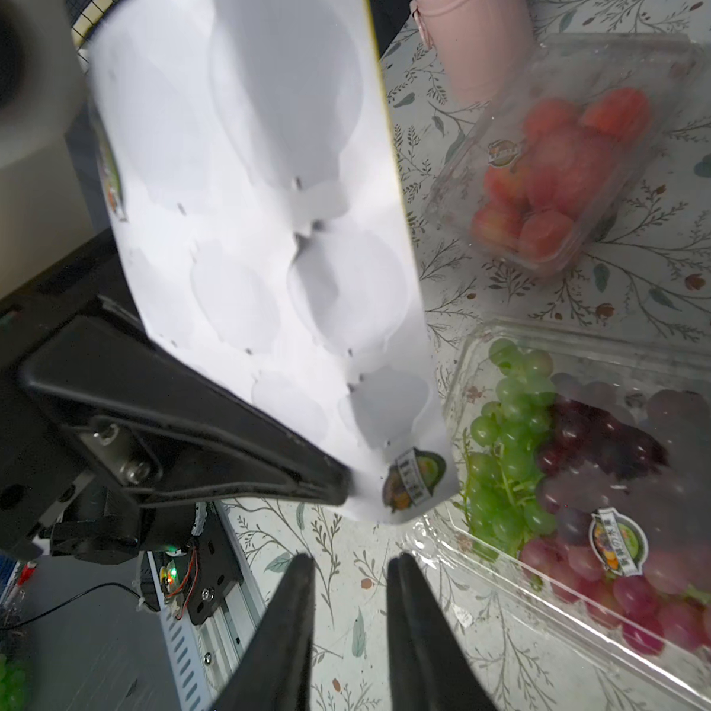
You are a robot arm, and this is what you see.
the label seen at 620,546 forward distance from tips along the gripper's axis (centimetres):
5
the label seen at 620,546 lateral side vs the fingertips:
right
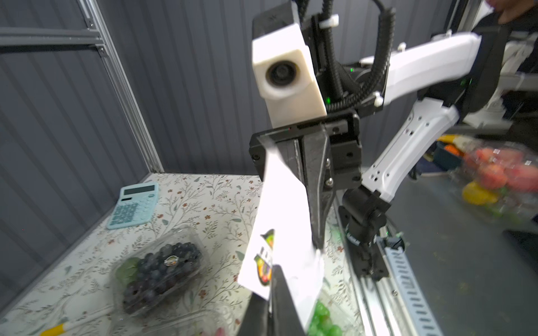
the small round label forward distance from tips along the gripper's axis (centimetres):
20
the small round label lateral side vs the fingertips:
left
